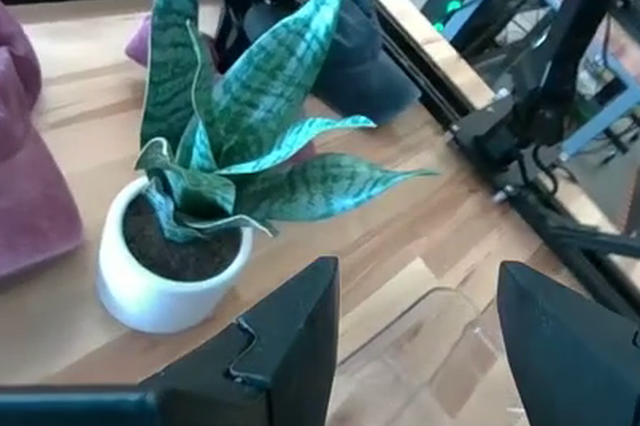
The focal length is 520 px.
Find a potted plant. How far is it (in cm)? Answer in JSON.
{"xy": [223, 183], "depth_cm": 26.0}
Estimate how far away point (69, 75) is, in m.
0.458
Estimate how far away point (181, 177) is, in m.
0.259
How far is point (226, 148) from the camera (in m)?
0.321
